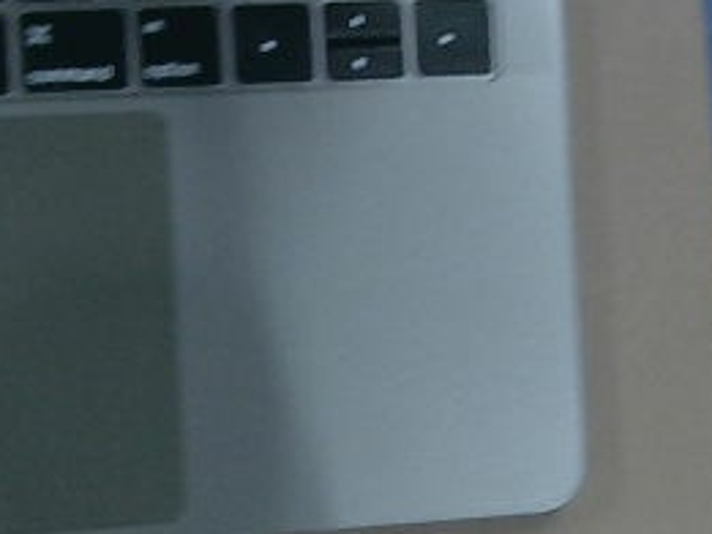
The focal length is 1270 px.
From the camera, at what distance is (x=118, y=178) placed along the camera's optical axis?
0.272 meters

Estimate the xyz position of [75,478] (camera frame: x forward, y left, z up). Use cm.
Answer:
(26.8, 5.8, -4.4)

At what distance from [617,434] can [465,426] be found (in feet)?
0.115

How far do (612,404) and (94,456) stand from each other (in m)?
0.112

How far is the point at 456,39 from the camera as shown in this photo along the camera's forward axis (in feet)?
0.912

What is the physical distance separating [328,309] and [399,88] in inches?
1.98

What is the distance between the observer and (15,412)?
0.268m

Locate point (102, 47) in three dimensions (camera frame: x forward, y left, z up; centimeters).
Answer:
(27.4, 5.3, 4.6)

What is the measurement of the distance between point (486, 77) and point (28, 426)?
122 mm

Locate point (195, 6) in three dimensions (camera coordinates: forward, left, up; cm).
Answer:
(27.5, 3.4, 5.5)

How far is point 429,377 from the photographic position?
0.273m

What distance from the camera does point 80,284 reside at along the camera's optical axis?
10.65 inches

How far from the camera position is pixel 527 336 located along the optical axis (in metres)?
0.274

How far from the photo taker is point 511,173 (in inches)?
10.90

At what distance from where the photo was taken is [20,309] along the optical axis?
269mm

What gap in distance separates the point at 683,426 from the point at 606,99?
0.248 feet

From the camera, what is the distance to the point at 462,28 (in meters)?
0.278

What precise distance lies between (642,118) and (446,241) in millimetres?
54
